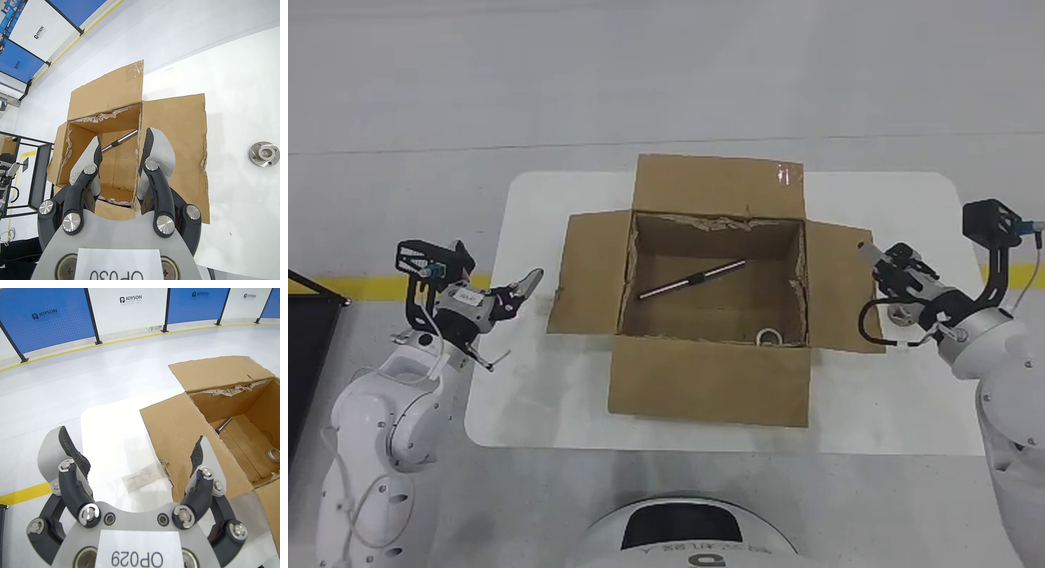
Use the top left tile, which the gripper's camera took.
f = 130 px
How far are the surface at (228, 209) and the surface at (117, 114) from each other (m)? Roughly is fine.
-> 0.4 m
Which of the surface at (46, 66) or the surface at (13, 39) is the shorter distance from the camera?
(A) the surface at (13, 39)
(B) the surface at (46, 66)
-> (A)
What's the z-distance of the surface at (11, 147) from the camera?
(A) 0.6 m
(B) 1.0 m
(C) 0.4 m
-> (B)
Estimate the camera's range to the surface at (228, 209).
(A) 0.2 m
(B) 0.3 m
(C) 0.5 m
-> (B)
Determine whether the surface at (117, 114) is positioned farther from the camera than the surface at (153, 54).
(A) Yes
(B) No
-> (B)
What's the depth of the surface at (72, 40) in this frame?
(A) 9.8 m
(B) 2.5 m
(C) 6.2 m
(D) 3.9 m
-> (B)
